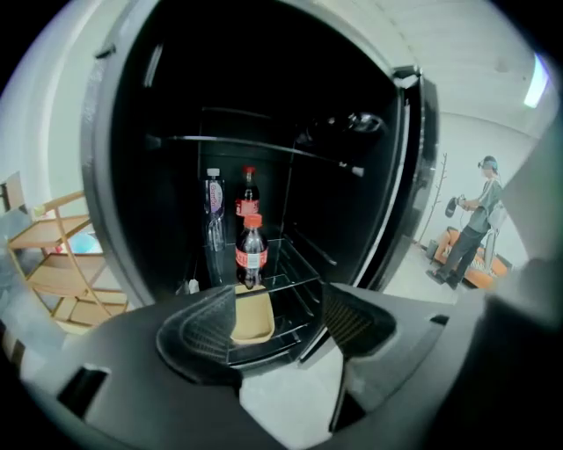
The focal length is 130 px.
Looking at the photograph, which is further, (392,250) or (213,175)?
(213,175)

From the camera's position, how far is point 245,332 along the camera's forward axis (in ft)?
0.892

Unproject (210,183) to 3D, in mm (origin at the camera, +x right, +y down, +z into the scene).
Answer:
(-173, -100, 297)

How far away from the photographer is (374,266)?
0.219 metres

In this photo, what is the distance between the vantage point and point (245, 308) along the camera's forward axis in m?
0.328

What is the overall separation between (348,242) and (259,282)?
7.82 inches

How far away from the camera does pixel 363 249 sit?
0.220 meters

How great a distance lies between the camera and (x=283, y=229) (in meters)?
0.497

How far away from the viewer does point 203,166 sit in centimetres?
32.0

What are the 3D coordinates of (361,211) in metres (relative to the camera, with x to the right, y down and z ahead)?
(0.147, -0.023, 0.219)

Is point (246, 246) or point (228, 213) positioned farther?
point (228, 213)

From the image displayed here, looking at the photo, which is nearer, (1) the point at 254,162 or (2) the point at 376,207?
(2) the point at 376,207

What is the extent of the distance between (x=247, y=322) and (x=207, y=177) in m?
0.389

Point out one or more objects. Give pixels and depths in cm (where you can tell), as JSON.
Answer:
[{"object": "person", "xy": [475, 224]}, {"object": "clear water bottle", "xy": [213, 211]}, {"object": "tan tray", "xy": [251, 316], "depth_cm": 31.2}, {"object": "cola bottle", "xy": [251, 255], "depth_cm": 22.3}]

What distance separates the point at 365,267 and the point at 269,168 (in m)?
0.371

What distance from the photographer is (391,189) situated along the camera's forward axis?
172mm

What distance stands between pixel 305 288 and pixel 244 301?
188 mm

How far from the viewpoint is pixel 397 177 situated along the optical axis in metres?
0.162
